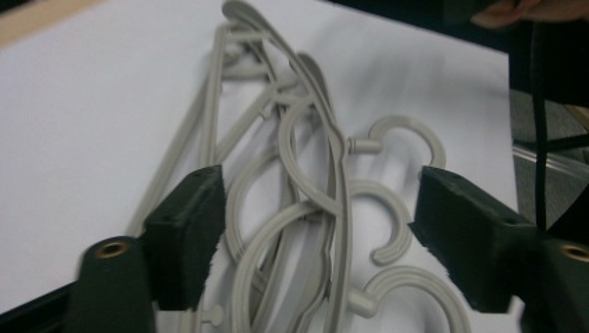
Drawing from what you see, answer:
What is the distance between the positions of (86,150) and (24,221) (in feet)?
0.215

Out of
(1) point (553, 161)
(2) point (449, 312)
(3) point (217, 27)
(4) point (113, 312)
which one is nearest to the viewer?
(4) point (113, 312)

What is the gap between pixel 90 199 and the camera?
216 millimetres

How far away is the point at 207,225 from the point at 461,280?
6.8 centimetres

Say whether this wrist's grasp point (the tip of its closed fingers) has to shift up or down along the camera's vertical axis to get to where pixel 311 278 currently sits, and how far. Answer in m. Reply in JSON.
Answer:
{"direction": "down", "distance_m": 0.060}

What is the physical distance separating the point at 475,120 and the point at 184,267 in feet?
1.109

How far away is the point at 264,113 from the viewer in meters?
0.264

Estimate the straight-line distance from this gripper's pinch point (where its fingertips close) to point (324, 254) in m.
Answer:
0.088

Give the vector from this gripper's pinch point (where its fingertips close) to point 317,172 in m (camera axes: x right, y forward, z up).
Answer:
(0.009, 0.139, 0.002)

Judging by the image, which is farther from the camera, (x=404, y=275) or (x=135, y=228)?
(x=135, y=228)

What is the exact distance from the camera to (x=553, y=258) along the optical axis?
2.37 inches

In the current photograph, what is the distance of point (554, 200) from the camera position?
3.494 ft

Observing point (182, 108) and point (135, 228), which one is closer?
point (135, 228)

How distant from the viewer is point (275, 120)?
28.6cm

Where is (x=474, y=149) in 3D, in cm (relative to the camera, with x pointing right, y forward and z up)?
(17.4, 29.0, 1.7)

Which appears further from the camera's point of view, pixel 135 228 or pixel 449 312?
pixel 135 228

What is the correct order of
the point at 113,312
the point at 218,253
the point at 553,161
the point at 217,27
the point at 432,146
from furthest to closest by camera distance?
the point at 553,161
the point at 217,27
the point at 432,146
the point at 218,253
the point at 113,312

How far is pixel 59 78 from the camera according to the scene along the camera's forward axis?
0.287m

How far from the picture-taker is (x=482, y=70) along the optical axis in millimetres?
379

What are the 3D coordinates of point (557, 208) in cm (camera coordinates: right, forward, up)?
(92.0, 104.6, -14.7)

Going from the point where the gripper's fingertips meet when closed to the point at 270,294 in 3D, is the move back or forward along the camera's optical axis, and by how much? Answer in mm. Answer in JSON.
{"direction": "forward", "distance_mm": 73}

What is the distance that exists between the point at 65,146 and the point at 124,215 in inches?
3.44

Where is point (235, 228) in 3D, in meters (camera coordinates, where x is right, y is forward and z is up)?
(-0.041, 0.209, -0.043)

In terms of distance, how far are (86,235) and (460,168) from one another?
0.302m

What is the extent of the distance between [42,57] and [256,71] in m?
0.216

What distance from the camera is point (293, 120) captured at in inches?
9.80

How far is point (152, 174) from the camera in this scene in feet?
0.771
